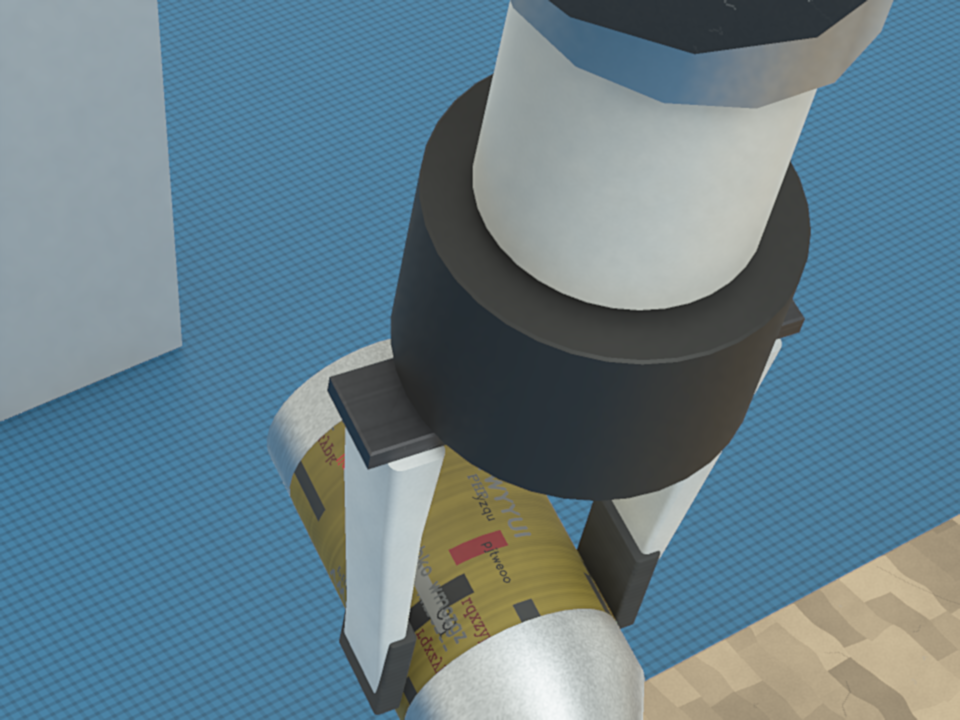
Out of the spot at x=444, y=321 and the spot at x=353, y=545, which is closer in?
It's the spot at x=444, y=321.
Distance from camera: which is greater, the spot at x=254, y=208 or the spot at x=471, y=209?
Probably the spot at x=254, y=208.
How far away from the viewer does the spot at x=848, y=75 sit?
Roughly 266.6 cm.
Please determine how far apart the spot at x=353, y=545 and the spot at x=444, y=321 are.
~9.8 cm
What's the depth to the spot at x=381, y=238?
It's about 244.4 cm away.
